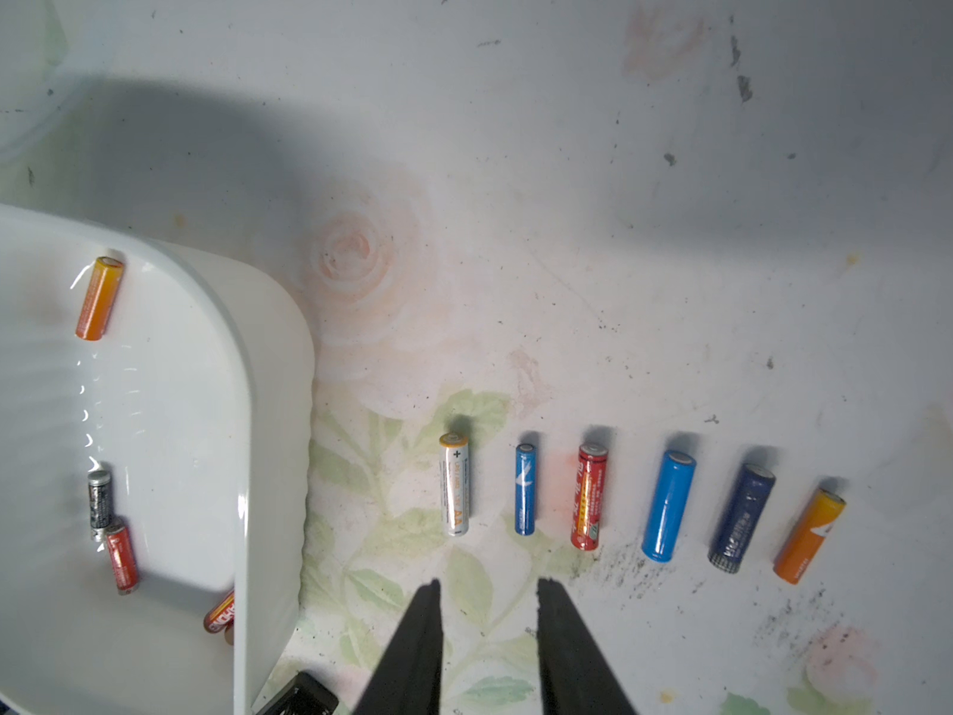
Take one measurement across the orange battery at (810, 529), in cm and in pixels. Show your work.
Real size ≈ 4.5 cm
Edge pixels: (781, 578), (833, 494)
Size in pixels = √((833 - 781)² + (578 - 494)²) = 99 px
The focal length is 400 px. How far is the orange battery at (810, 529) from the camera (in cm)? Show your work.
Distance from the camera = focal length · real size / size in pixels = 400 · 4.5 / 99 = 18.2 cm
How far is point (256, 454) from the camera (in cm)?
15.5
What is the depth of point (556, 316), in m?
0.184
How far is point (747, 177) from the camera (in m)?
0.160
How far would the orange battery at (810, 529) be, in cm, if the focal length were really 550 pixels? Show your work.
Distance from the camera = focal length · real size / size in pixels = 550 · 4.5 / 99 = 25.0 cm
